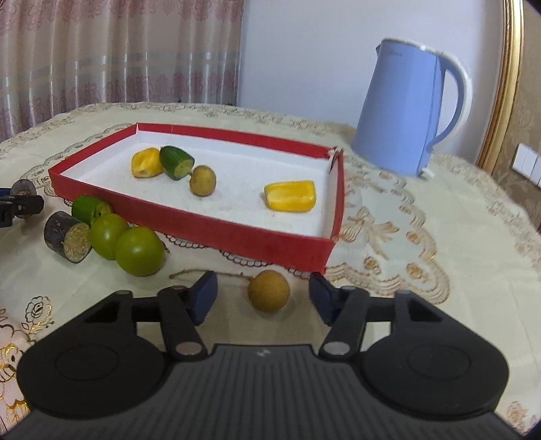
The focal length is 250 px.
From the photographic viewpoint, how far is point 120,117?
0.512 m

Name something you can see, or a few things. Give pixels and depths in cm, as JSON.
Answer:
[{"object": "blue kettle", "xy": [409, 108], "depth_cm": 33.2}, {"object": "tray", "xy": [237, 234], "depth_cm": 17.7}, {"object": "brown longan", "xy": [269, 290], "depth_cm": 14.7}]

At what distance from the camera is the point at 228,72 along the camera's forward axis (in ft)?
4.113

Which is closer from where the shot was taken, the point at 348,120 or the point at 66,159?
the point at 66,159

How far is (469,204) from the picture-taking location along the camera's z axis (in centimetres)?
32.7

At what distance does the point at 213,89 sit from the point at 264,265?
4.310 ft

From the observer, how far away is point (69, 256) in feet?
0.503

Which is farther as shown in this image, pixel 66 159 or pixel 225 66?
pixel 225 66

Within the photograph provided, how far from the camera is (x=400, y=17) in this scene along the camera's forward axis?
2.339ft

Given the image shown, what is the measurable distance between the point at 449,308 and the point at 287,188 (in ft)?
0.619

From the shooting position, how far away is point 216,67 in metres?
1.189

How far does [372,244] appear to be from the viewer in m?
0.221

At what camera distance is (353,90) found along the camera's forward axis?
1013 millimetres

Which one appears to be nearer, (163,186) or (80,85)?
(163,186)

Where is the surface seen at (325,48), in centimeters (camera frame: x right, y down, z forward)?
(29.4, -77.4, 97.1)

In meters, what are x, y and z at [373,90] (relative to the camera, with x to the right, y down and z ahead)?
(0.194, -0.217, 0.375)

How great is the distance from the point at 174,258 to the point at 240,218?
2.98 inches

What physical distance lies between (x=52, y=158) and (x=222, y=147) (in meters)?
0.314
